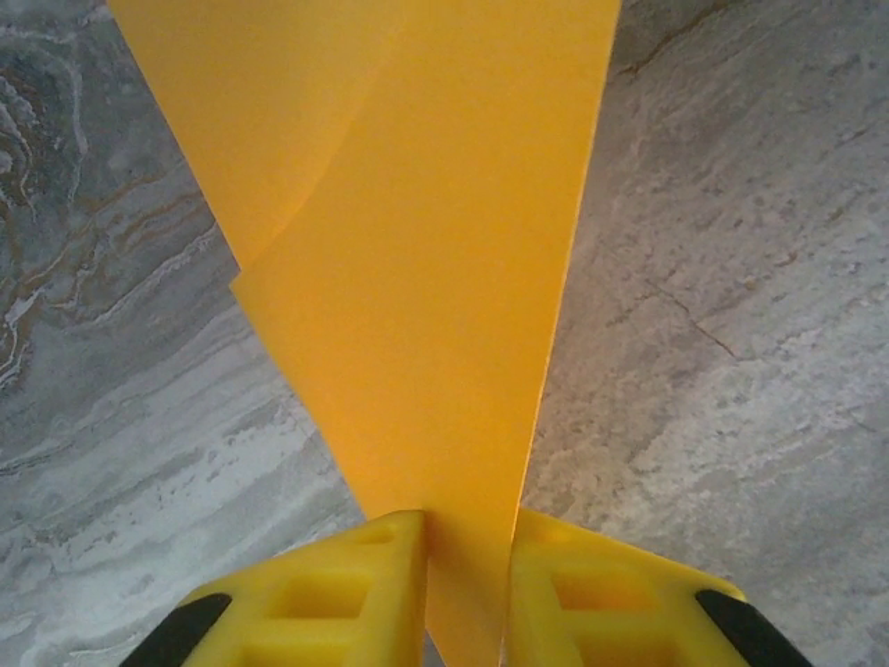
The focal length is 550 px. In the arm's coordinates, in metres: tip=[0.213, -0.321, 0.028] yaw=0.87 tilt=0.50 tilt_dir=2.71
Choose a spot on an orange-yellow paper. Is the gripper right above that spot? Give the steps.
Orange-yellow paper: pixel (403, 299)
Where the gripper would land: (459, 539)
Gap right in the image: about -0.010 m
Gap up in the image: about 0.041 m
Image right, in the arm's axes = (cos(yaw), sin(yaw)) = (cos(0.87), sin(0.87)) = (0.645, 0.764)
Image up, in the arm's axes = (-sin(yaw), cos(yaw)) = (-0.764, 0.645)
Move = gap right * image right + gap up * image up = -0.010 * (0.645, 0.764) + 0.041 * (-0.764, 0.645) = (-0.038, 0.019) m
New position = tip + move = (0.213, -0.321) + (-0.038, 0.019) = (0.175, -0.302) m
Distance to move = sqrt((-0.038)^2 + 0.019^2) = 0.042 m
Lined up (within 0.02 m)? 0.042 >= 0.02, so no
